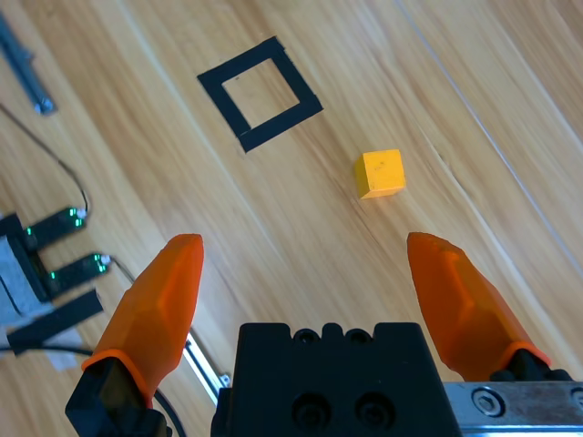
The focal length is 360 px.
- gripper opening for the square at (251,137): 9.9 centimetres
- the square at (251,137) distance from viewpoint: 38.8 centimetres
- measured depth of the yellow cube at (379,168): 35.9 centimetres
